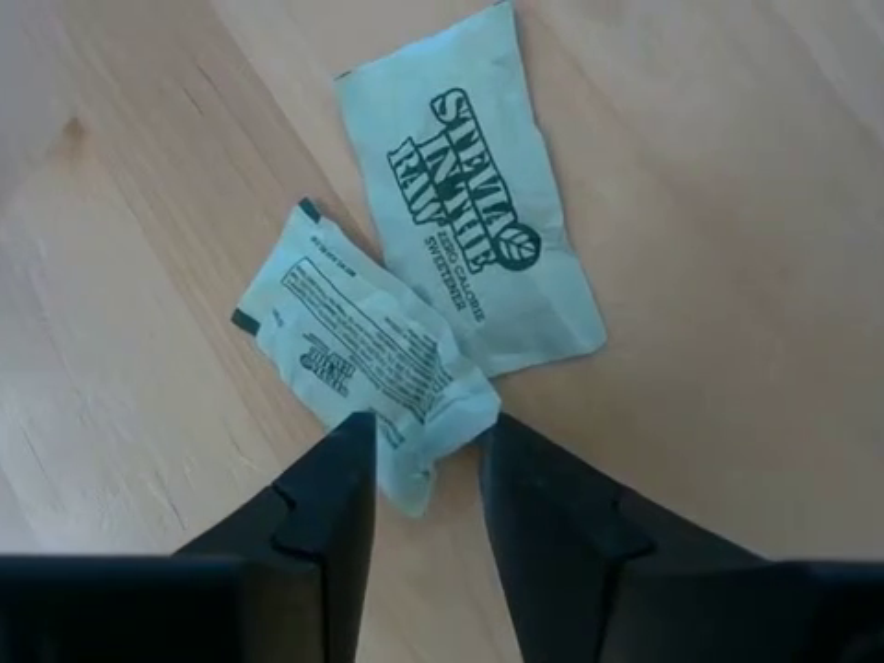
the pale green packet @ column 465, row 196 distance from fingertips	4.4 cm
